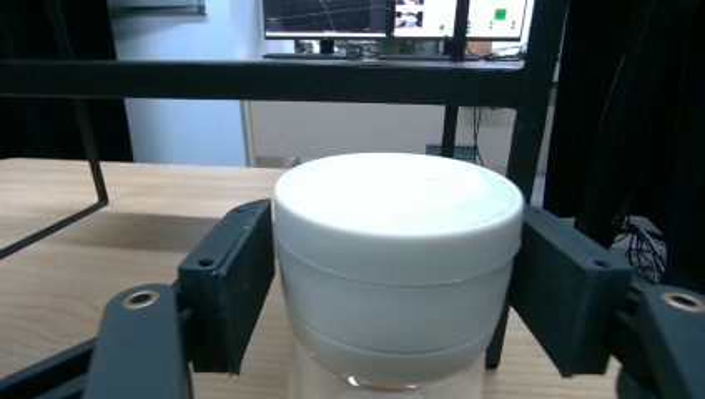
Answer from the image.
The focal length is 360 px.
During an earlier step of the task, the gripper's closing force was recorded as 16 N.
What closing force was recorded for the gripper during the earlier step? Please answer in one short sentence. The recorded closing force was 16 N.
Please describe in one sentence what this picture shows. A dark two-jawed gripper is positioned around a white-topped container above a light wooden surface, with a black metal frame and computer screens in the background.
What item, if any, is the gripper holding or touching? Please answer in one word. Container
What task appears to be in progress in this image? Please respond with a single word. Grasping
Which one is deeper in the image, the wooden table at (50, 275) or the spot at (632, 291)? The wooden table at (50, 275)
